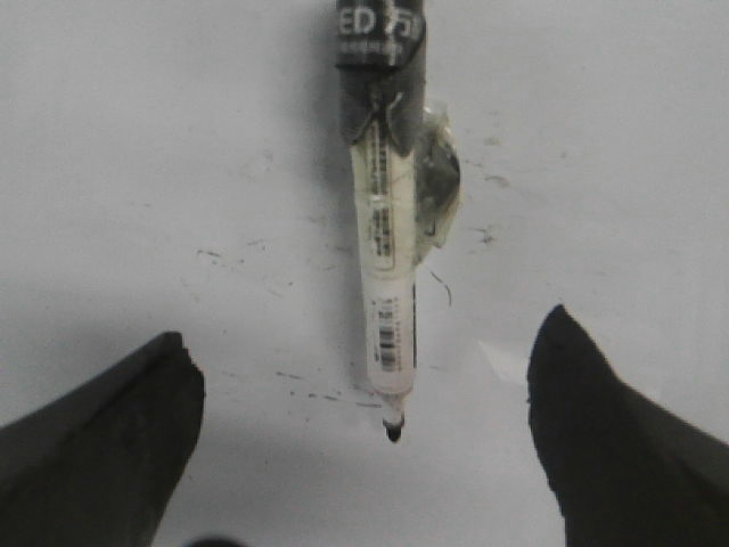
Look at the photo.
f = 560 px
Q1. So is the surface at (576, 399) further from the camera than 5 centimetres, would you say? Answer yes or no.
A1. Yes

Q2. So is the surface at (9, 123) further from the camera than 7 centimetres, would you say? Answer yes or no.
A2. Yes

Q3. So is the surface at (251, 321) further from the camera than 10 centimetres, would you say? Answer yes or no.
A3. Yes

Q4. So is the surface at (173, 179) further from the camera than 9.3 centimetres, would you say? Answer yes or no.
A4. Yes

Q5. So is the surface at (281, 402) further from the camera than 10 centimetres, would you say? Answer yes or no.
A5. Yes

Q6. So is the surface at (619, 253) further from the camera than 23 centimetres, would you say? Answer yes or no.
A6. No

